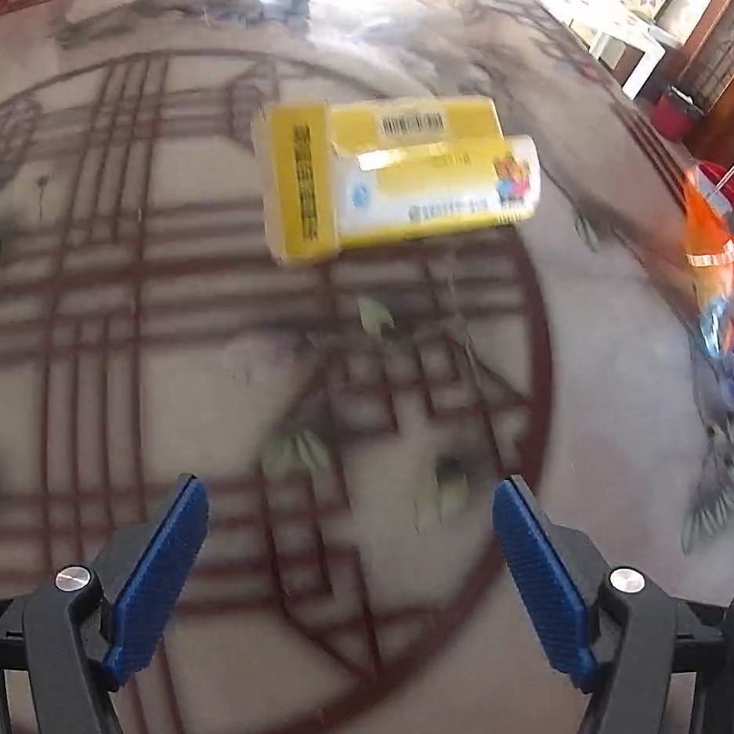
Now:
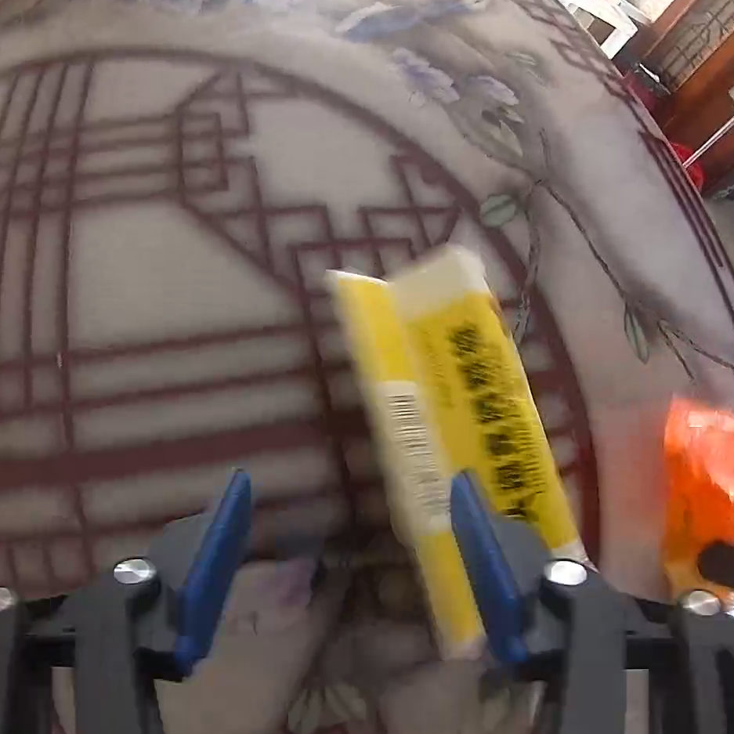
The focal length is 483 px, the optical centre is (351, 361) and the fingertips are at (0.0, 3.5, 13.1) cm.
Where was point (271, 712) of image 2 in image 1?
[249, 451]
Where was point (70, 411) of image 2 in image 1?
[143, 242]
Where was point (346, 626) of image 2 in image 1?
[319, 388]
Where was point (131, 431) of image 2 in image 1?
[184, 251]
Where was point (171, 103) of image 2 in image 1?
[224, 81]
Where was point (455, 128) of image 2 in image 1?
[434, 96]
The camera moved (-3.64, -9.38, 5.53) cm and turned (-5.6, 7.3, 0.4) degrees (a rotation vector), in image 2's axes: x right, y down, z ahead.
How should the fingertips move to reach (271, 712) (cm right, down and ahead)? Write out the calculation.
Same point in image 1: (249, 451)
Lens distortion: too large to triangulate
Depth ≈ 12.2 cm
Right of the camera ≈ -2.5 cm
Down from the camera ≈ 11.1 cm
Offset = (right, down, depth) - fingertips = (-2.5, 11.1, 12.2) - (0.0, 3.5, 13.1) = (-2.5, 7.6, -0.9) cm
Between the fingers? no
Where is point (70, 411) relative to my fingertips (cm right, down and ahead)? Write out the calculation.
Same point in image 1: (143, 242)
Lens distortion: too large to triangulate
Depth ≈ 13.8 cm
Right of the camera ≈ -9.2 cm
Down from the camera ≈ 1.6 cm
Offset = (right, down, depth) - fingertips = (-9.2, 1.6, 13.8) - (0.0, 3.5, 13.1) = (-9.2, -1.9, 0.7) cm
Between the fingers? no
